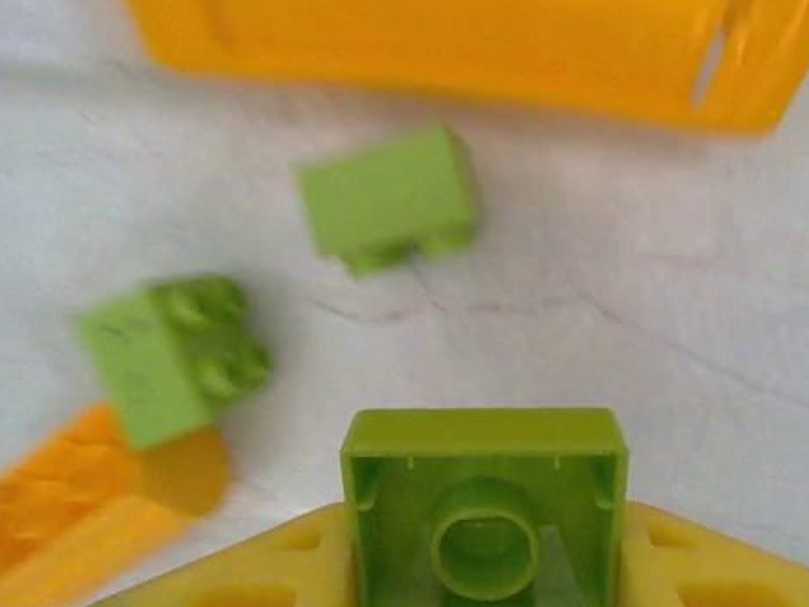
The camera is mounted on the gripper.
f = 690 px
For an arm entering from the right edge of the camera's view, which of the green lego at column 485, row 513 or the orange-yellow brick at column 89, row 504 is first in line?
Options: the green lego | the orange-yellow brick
the green lego
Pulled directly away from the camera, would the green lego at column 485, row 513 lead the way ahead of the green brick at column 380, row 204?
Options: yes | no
no
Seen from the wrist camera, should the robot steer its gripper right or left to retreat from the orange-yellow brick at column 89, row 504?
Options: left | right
right
